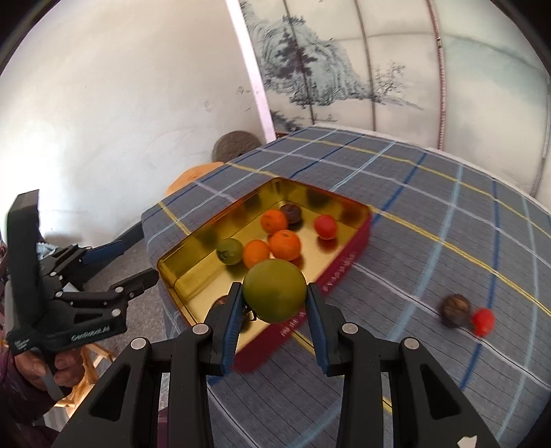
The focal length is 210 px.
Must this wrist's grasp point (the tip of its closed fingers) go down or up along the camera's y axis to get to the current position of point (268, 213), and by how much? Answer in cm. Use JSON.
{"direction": "up", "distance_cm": 6.5}

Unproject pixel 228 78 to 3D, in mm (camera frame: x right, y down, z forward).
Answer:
(-379, -1284, 1373)

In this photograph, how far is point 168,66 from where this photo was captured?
1051 millimetres

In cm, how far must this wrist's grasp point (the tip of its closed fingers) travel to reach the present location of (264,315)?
2.0

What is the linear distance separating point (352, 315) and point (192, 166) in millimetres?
1701

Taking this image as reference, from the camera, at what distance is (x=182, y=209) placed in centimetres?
43.9

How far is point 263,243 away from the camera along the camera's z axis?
26.4 cm

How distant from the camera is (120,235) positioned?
1.44 metres

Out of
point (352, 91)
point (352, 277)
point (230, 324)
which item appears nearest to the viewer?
point (230, 324)

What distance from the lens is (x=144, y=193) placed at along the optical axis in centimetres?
143.9

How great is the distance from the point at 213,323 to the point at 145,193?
5.653ft

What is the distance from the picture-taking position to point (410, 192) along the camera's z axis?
32.1 centimetres

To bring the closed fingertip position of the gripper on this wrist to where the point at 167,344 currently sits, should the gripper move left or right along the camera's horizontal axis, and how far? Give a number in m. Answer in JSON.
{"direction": "left", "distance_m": 0.046}

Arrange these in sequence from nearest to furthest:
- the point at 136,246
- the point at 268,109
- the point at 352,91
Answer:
the point at 352,91, the point at 136,246, the point at 268,109

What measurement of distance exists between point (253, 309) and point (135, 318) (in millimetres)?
1296

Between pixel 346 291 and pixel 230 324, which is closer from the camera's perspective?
pixel 230 324

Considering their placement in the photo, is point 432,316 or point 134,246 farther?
point 134,246

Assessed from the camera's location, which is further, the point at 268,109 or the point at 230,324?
the point at 268,109

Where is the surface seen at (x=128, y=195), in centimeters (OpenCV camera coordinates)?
(-113.7, -30.6, 136.0)

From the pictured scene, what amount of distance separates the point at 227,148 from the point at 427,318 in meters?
1.74

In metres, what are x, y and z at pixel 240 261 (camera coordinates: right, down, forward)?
(-0.046, 0.037, 0.290)

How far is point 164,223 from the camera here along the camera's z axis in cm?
41.5

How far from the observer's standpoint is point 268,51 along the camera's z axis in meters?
1.17

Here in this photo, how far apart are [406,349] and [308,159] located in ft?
1.58

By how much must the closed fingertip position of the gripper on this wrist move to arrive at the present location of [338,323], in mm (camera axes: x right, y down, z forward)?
(27, 2, -44)

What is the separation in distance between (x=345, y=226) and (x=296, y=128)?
1.52 meters

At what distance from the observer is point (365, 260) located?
0.803 feet
